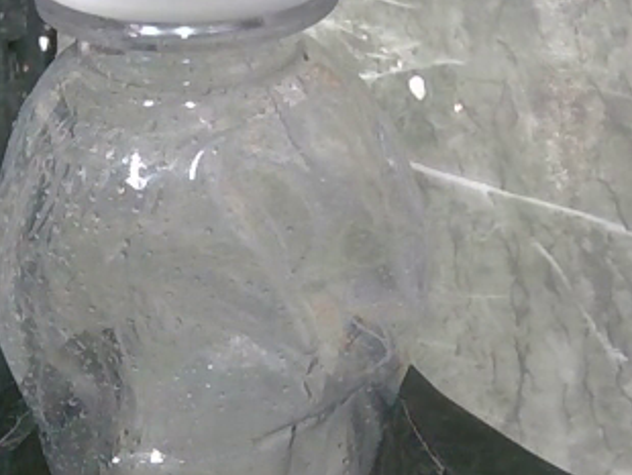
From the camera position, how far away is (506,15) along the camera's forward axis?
27.3cm

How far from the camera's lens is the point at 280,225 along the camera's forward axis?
0.084 m

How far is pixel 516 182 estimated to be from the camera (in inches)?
10.44

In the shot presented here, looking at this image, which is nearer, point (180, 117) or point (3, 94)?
point (180, 117)

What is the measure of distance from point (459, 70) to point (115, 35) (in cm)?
21.1

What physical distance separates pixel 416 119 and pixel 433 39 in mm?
28

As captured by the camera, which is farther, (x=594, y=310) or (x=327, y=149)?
(x=594, y=310)

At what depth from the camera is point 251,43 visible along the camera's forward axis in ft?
0.258

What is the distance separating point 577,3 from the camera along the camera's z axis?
0.269 metres

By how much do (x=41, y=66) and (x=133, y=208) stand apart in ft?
0.792

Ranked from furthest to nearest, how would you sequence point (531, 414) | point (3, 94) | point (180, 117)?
point (3, 94) → point (531, 414) → point (180, 117)

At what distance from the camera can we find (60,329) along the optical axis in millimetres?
84

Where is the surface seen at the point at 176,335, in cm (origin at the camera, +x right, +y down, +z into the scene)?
(-1.5, 1.0, 8.3)

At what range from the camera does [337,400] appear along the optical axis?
9.1 centimetres

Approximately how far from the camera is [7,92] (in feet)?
0.975

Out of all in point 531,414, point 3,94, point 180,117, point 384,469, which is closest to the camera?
point 180,117

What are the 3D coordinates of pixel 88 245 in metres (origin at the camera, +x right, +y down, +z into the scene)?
(-0.023, 0.001, 0.081)

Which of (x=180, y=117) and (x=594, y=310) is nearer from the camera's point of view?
(x=180, y=117)

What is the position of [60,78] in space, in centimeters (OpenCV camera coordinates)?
(-2.7, -1.7, 8.2)

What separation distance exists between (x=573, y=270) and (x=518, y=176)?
0.113 ft

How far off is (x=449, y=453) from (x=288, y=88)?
4.3cm

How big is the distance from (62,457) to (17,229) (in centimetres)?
2.8

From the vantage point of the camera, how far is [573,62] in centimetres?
26.7
